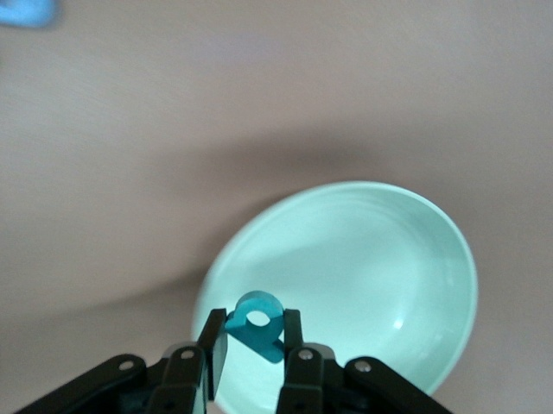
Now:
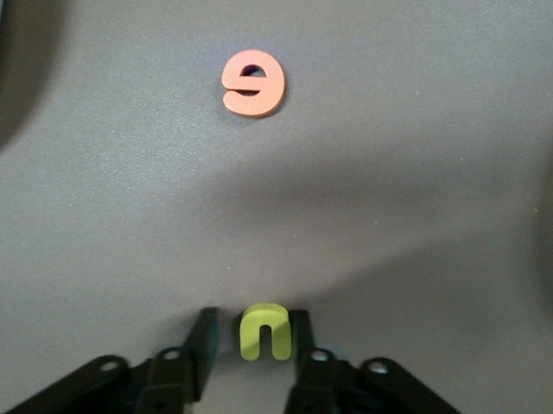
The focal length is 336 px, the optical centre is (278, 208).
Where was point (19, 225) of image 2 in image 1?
out of view
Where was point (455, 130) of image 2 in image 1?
[113, 251]
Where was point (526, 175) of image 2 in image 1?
[164, 284]
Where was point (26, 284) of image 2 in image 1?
out of view
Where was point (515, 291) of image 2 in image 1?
[155, 355]
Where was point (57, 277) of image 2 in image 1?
out of view
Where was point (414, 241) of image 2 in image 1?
[81, 320]
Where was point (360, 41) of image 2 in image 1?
[40, 184]
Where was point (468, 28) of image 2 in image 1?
[124, 186]
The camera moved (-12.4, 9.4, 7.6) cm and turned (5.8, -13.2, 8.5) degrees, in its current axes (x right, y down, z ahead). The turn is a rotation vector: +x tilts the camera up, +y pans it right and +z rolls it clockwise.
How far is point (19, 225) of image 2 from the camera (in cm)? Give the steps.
Match in image 1: out of view, so can't triangulate
Depth: about 15.1 cm
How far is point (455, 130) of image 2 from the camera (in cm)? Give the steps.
Match in image 1: (113, 251)
Lens distortion: small
With the camera's turn undone = (113, 251) rotated by (-5.8, 13.2, -8.5) degrees = (208, 299)
Disparity in x = 208 - 455 = -247 px
Pixels from centre = 208 - 278 = -70 px
Depth = (focal length * move right - pixels from centre * move ahead) / disparity = (336 * (-12.4) - (-70) * 7.6) / (-247) = (-4166.4 - (-532)) / (-247) = -3634.4 / (-247) = 14.7 cm
